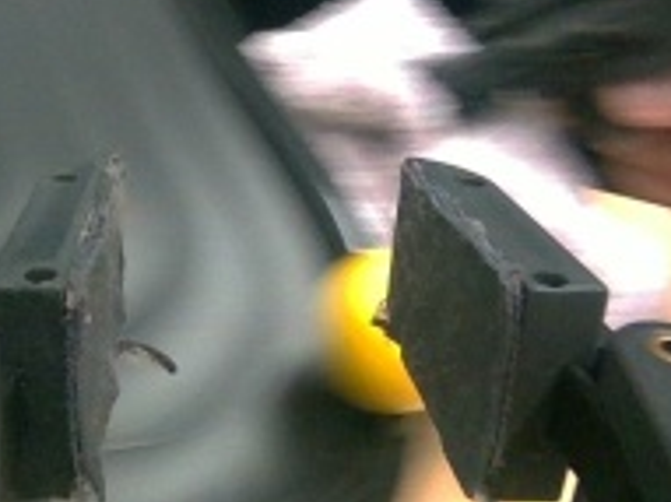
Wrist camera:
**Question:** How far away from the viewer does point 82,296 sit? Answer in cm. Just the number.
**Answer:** 7.5

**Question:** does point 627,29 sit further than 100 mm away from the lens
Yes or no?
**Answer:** yes

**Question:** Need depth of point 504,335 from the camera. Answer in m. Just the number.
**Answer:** 0.075

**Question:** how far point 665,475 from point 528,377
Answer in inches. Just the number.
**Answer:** 0.7

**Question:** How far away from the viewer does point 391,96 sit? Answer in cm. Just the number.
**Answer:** 27.0

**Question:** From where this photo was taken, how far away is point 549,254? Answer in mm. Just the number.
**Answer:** 81

